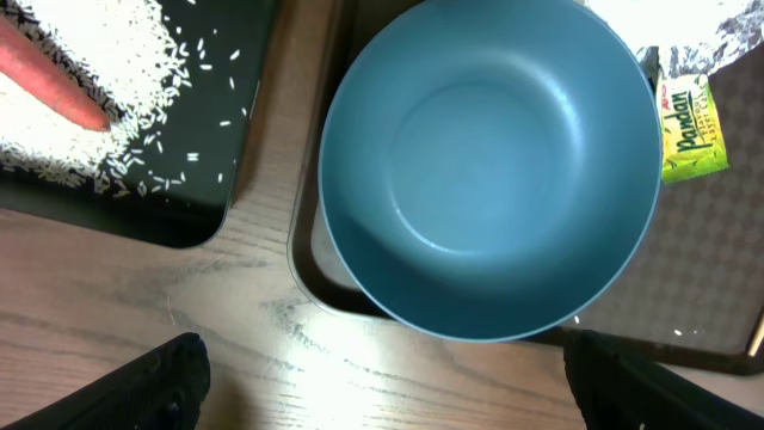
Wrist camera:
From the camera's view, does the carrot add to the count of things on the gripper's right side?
no
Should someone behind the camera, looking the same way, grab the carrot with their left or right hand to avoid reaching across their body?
left
